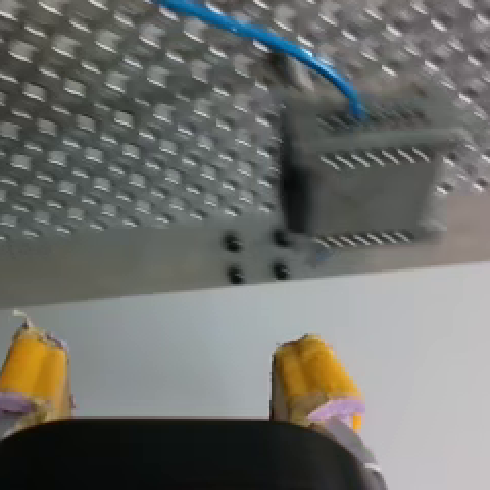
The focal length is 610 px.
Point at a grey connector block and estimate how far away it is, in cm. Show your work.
Pixel: (360, 166)
Edges: (282, 167), (437, 167)
Span in the image = 437 - 282 = 155 px
Real span ≈ 4.2 cm
Distance = focal length · real span / span in the image = 610 · 4.2 / 155 = 16.5 cm
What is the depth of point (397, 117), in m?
0.169
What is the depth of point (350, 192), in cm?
17.4
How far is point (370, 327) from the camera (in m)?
0.866
